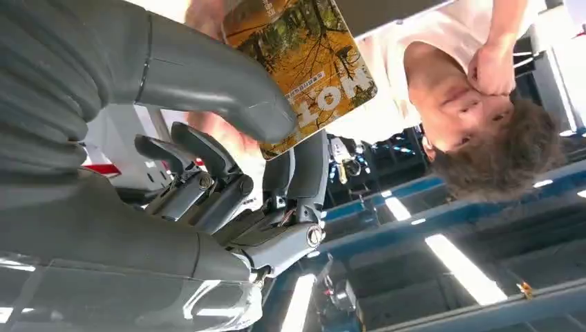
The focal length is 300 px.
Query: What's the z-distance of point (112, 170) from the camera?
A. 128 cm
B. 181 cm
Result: A. 128 cm
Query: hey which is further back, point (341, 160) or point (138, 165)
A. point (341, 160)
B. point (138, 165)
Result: A. point (341, 160)
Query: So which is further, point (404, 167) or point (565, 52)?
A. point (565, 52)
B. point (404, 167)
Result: B. point (404, 167)
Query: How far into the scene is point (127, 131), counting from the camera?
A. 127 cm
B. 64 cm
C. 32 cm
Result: A. 127 cm
